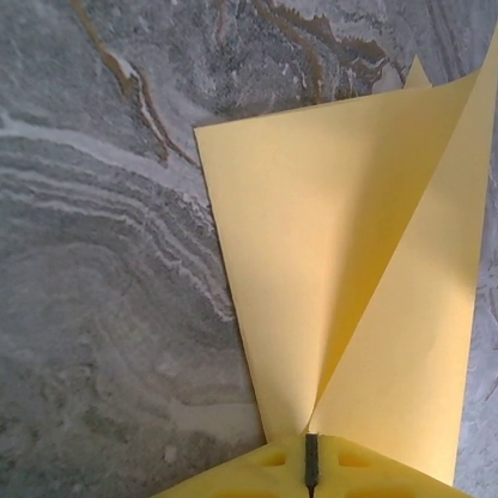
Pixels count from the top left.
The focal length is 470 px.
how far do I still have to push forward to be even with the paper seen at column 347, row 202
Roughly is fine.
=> I'd say 3 centimeters.
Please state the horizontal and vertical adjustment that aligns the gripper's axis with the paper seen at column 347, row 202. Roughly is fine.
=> It's 1 centimeter right and 4 centimeters up in the gripper's frame.
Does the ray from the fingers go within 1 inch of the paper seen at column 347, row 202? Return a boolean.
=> False
